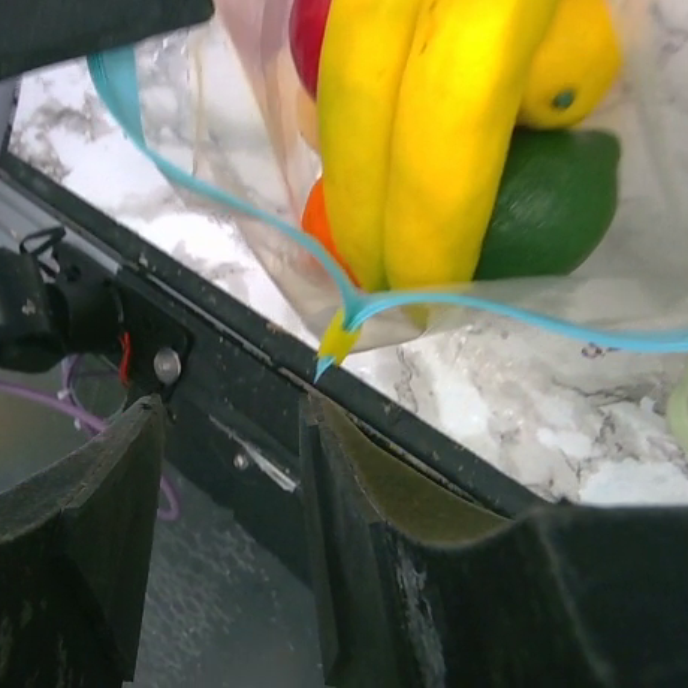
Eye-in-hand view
If someone named the wrong side of the red fruit @ (301, 48) for the banana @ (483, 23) from the camera's view, which side would the error say: right or left?
Left.
Which way should the wrist shift in the image, right or left, to go from hovering above the banana to hovering above the red fruit @ (301, 48)?
Left.
